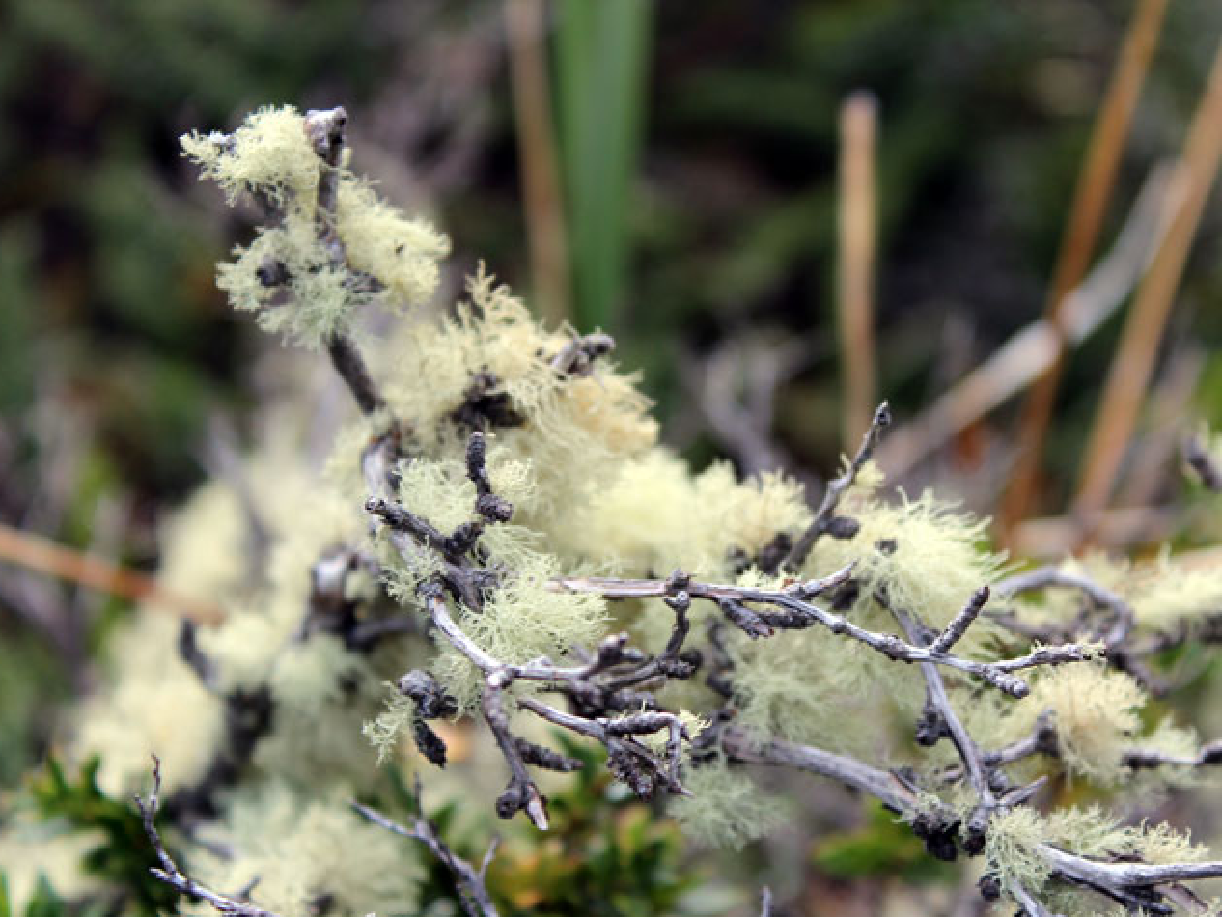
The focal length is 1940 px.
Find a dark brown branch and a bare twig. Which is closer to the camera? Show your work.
Dark brown branch: pixel (468, 890), depth ≈ 35.1 cm
Bare twig: pixel (825, 620), depth ≈ 30.8 cm
Comparison: 30.8 < 35.1
Closer to the camera: bare twig
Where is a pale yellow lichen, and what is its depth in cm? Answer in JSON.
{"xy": [294, 887], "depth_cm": 37.1}
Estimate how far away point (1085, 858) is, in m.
0.32
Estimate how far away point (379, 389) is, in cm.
35.9
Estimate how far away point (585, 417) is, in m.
0.35
